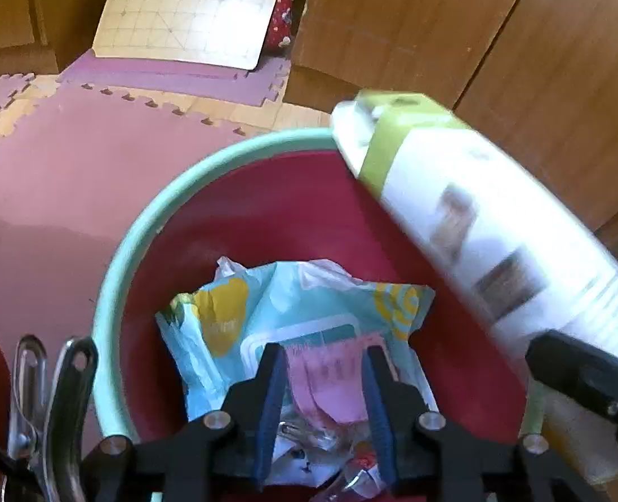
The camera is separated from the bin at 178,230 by 17.6 centimetres.
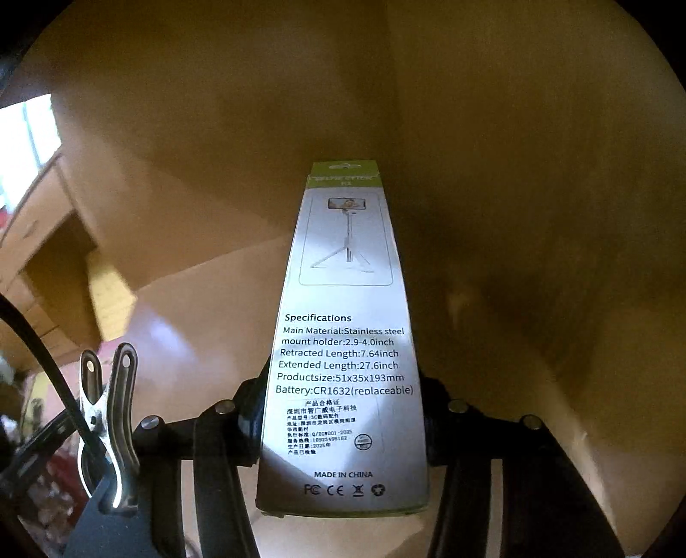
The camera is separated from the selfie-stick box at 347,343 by 9.5 centimetres.
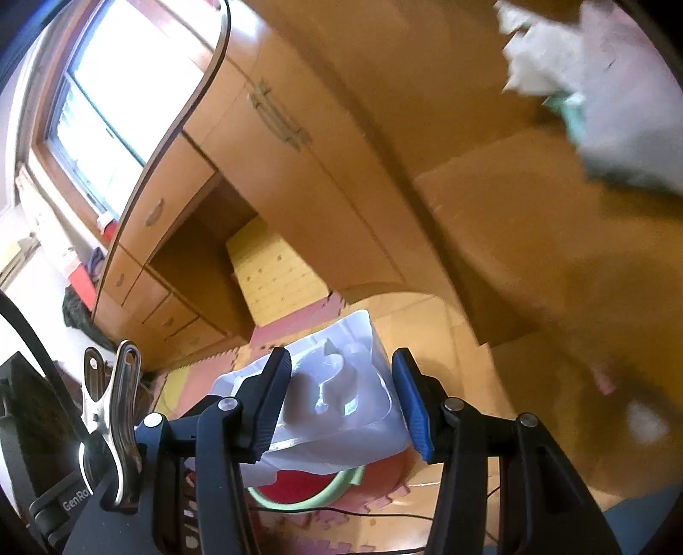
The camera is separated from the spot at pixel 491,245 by 25.6 centimetres.
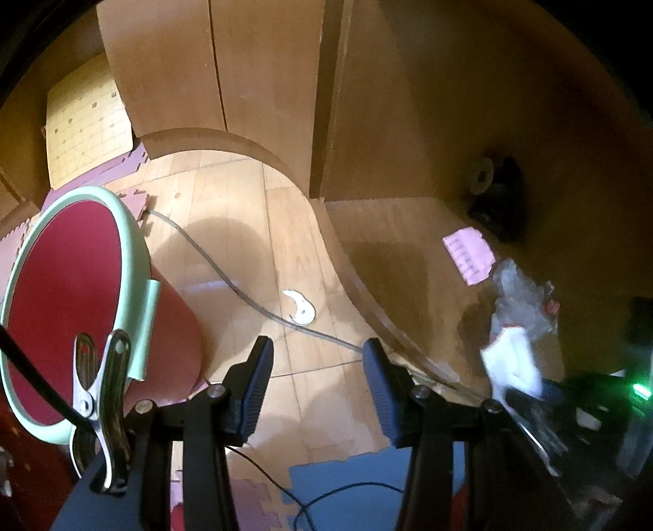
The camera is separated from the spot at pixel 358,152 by 26.9 centimetres.
